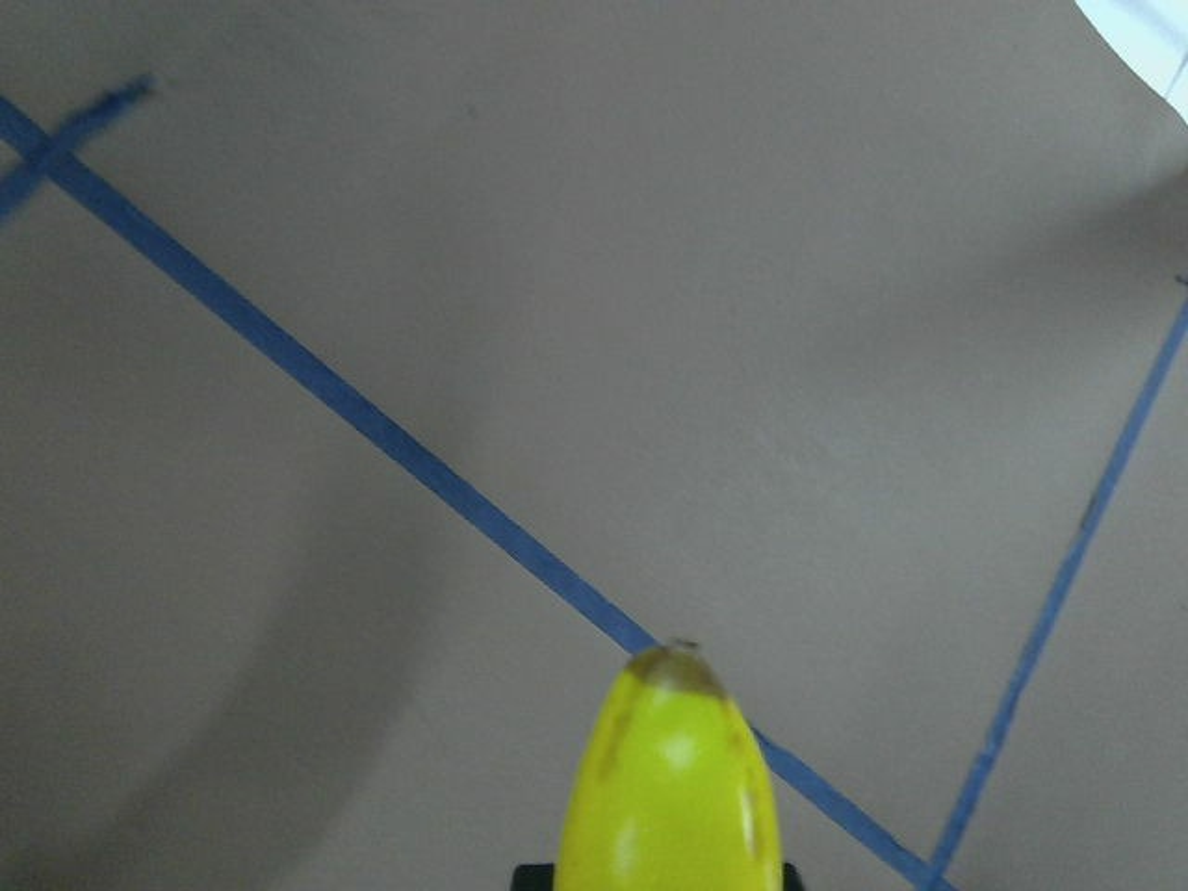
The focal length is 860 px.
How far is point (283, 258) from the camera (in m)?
0.280
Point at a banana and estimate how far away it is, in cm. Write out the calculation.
Pixel: (671, 802)
Endpoints: (580, 766), (765, 766)
Span in the image = 765 - 580 = 185 px
Physical span ~ 3.2 cm
Depth = focal length * physical span / span in the image = 860 * 3.2 / 185 = 14.9 cm
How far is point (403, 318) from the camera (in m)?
0.293
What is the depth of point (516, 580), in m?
0.298
